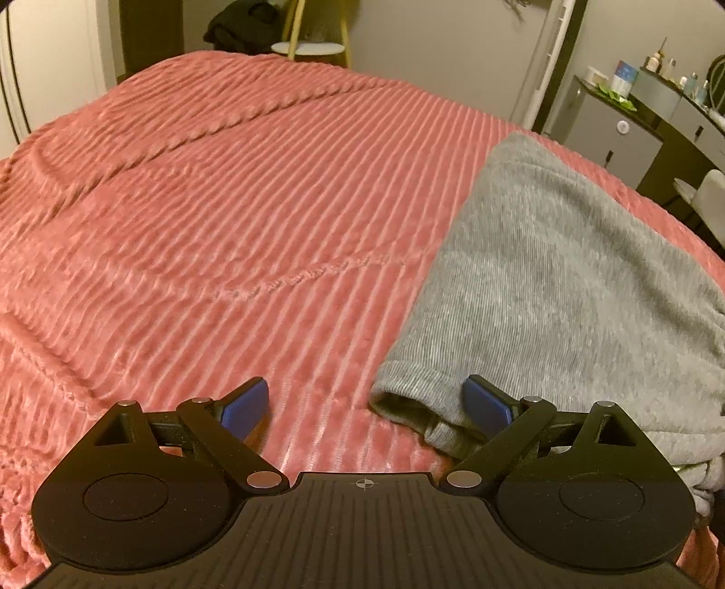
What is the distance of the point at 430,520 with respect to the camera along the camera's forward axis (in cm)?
5.0

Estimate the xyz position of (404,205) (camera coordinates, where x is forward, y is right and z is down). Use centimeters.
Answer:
(27.7, 3.8, -8.0)

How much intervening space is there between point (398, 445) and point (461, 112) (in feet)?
1.550

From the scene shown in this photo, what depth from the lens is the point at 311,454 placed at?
0.510 ft

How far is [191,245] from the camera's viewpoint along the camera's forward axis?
0.229m

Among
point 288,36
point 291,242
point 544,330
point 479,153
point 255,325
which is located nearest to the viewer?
point 544,330

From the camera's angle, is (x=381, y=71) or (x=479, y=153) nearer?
(x=479, y=153)

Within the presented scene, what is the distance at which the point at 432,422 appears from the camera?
154mm

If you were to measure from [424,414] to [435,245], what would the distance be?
13.4 centimetres

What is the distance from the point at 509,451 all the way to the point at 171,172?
34.9cm

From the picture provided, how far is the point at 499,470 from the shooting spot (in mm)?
62

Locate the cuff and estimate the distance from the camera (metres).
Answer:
(408, 394), 0.144 metres

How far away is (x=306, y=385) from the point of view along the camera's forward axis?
177 mm

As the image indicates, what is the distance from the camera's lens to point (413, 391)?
5.68 inches

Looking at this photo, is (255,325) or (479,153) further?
(479,153)

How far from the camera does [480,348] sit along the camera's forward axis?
0.157m

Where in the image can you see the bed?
(236, 218)

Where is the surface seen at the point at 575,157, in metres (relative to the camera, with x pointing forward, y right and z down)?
(0.426, 0.346, -0.228)

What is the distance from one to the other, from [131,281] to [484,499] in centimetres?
24.4
